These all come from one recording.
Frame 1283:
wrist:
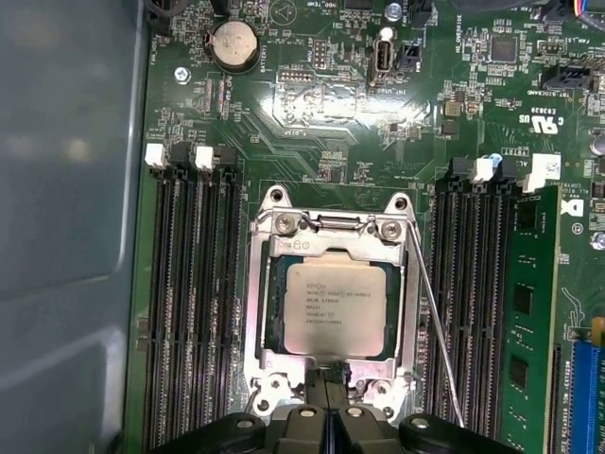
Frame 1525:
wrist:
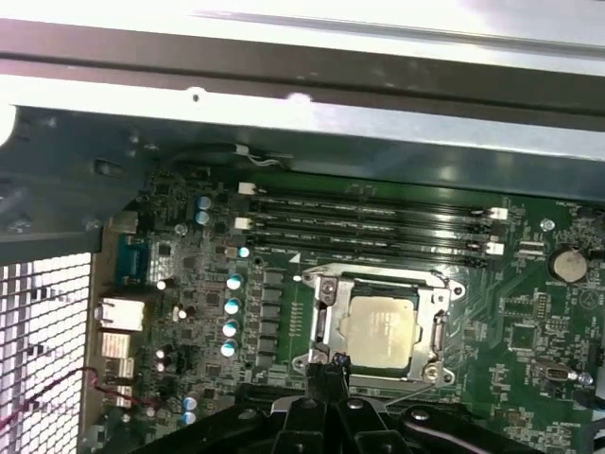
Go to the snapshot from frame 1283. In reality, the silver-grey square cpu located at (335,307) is forty-four millimetres wide.
